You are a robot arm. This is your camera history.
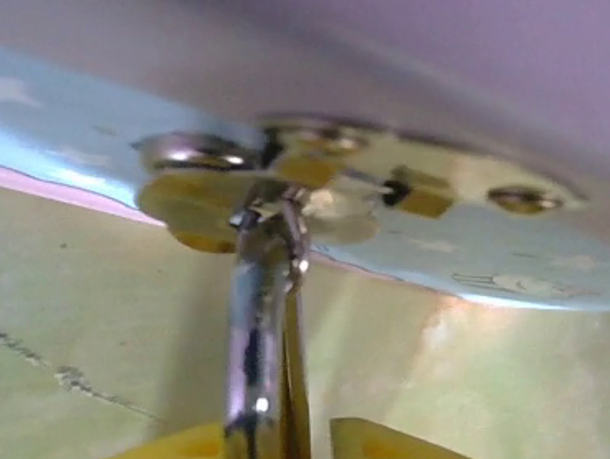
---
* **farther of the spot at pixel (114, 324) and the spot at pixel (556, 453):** The spot at pixel (556, 453).
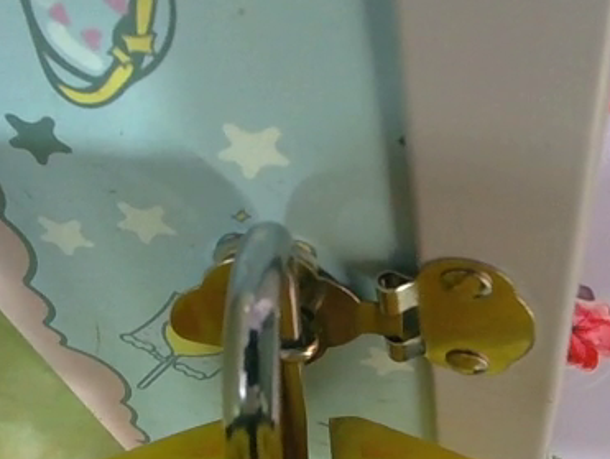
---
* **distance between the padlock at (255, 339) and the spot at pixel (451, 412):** 1.8 in.
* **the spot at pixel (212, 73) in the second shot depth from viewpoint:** 2.4 in.
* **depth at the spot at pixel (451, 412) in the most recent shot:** 3.8 in.
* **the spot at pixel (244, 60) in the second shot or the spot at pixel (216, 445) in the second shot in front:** The spot at pixel (244, 60) in the second shot.
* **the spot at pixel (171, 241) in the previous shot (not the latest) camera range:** 3.8 in.
